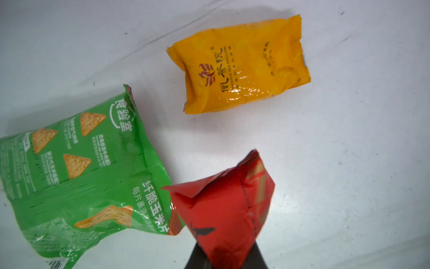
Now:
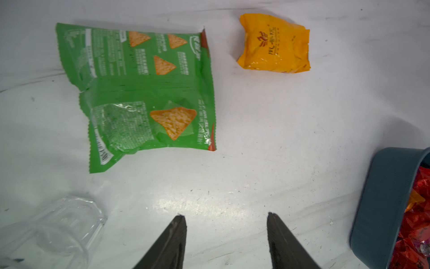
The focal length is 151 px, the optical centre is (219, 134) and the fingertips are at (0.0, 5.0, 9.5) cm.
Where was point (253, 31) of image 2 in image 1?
[190, 65]
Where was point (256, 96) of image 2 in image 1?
[232, 140]
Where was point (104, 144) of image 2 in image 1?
[48, 258]
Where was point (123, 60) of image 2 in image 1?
[30, 174]
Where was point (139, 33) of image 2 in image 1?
[44, 131]
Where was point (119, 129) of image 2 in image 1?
[60, 239]
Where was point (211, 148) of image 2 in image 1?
[170, 233]
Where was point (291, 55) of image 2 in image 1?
[266, 76]
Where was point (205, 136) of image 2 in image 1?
[157, 224]
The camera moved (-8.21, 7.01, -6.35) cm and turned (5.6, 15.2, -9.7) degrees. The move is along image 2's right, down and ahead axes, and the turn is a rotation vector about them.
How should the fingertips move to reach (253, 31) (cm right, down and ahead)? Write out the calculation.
Match in image 1: (190, 65)
Lens distortion: small
Without the rotation = (190, 65) rotated by (-5.6, -15.2, 9.7) degrees = (159, 70)
Shift in x = 159 - 253 = -94 px
Pixels from centre = 159 - 219 = -60 px
Depth = (focal length × move right - pixels from centre × move ahead) / shift = (151 × (-8.21) - (-60) × (-6.35)) / (-94) = (-1239.71 - 381) / (-94) = -1620.71 / (-94) = 17.2 cm
Right of the camera ≈ 3.8 cm
Down from the camera ≈ -11.0 cm
From the fingertips = (right, down, depth) - fingertips = (3.8, -11.0, 17.2) - (0.0, 5.0, 9.5) = (3.8, -16.0, 7.7) cm
Between the fingers? no
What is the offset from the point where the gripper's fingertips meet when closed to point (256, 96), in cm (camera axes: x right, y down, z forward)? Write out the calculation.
Match in image 1: (232, 140)
Lens distortion: small
Without the rotation = (232, 140) rotated by (-5.6, -15.2, 9.7) degrees = (189, 154)
Shift in x = 189 - 256 = -67 px
Pixels from centre = 189 - 219 = -30 px
Depth = (focal length × move right - pixels from centre × move ahead) / shift = (151 × (-8.21) - (-30) × (-6.35)) / (-67) = (-1239.71 - 190.5) / (-67) = -1430.21 / (-67) = 21.3 cm
Right of the camera ≈ 5.2 cm
Down from the camera ≈ -4.9 cm
From the fingertips = (right, down, depth) - fingertips = (5.2, -4.9, 21.3) - (0.0, 5.0, 9.5) = (5.2, -9.9, 11.8) cm
Between the fingers? no
